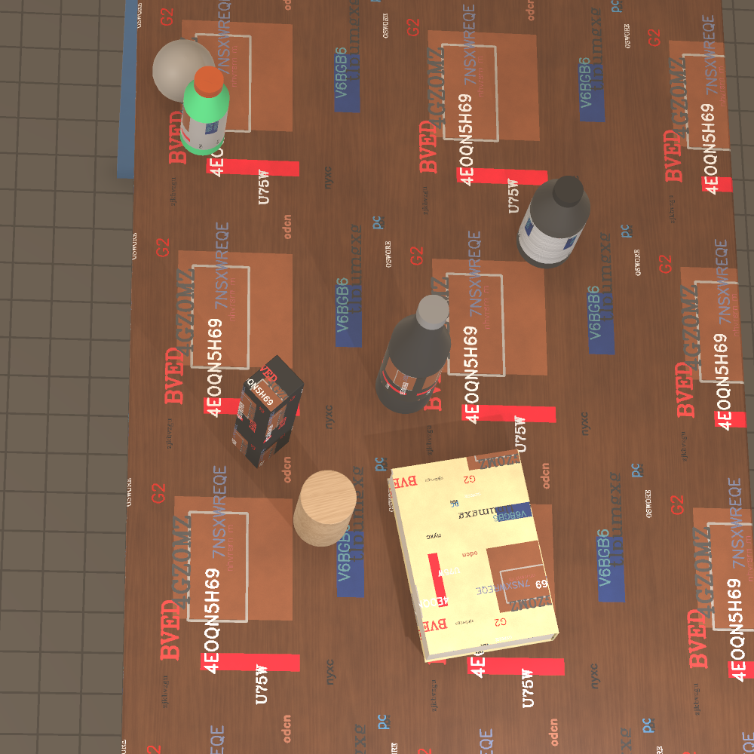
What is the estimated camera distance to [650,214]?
9.308 feet

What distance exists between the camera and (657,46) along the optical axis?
2.905 metres

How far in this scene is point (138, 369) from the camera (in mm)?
2714

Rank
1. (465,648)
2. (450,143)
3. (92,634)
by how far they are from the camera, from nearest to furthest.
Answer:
1. (465,648)
2. (450,143)
3. (92,634)

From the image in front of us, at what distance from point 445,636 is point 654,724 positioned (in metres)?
0.232

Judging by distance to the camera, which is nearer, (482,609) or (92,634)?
(482,609)

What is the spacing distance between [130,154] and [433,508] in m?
1.042

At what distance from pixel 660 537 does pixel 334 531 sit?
0.349m

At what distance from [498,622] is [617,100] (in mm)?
616

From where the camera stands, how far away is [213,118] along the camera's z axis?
2.715 meters

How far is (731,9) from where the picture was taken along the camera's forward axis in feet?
12.468

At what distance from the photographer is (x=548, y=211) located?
8.850 feet

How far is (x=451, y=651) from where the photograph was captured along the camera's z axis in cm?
261.8

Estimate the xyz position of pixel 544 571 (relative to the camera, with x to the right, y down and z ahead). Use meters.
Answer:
(0.169, 0.197, 2.657)

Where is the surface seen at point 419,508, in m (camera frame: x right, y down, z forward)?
(0.043, 0.133, 2.663)

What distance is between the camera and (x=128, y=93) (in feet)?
10.996

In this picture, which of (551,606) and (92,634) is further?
(92,634)

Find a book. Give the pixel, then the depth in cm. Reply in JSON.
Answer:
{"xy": [472, 555], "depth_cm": 265.3}
